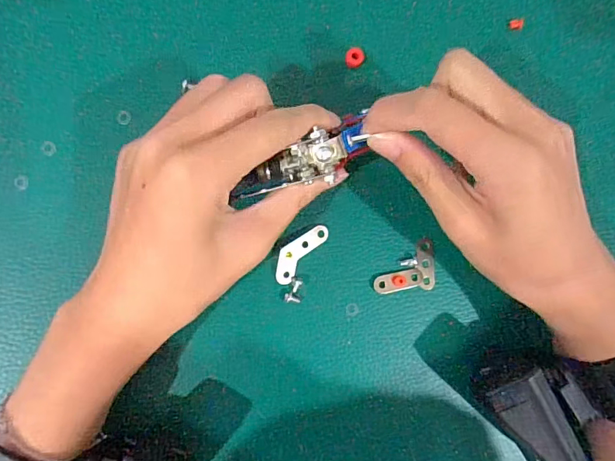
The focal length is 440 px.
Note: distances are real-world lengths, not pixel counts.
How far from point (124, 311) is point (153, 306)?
0.01 meters

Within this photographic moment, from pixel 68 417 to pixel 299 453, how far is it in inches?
5.25

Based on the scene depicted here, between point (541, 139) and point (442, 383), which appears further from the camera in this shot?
point (442, 383)

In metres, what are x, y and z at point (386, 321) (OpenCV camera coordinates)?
(0.046, 0.053, 0.257)

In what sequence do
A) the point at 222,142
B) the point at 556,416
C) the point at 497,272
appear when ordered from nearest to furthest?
the point at 222,142
the point at 497,272
the point at 556,416

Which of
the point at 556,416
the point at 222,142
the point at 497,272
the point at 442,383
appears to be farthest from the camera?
the point at 442,383

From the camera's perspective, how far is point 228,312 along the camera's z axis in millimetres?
244

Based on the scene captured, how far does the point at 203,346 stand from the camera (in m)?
0.24

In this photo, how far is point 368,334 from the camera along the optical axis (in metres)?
0.26

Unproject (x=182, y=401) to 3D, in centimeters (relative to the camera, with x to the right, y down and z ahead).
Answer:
(-6.7, 9.1, 23.6)

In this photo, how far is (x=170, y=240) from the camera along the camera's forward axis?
0.17m

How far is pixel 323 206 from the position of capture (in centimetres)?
25.1

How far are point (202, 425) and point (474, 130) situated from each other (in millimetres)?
200

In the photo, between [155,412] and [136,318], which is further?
[155,412]

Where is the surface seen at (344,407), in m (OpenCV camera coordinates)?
(0.022, 0.104, 0.260)

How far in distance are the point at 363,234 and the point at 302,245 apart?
0.04 meters

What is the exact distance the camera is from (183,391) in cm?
23.6

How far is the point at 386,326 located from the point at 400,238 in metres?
0.05

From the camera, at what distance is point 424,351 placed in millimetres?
257

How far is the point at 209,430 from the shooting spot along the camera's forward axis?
0.790ft

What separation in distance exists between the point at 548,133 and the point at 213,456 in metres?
0.23

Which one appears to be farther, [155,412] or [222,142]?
[155,412]

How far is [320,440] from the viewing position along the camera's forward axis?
0.859 ft
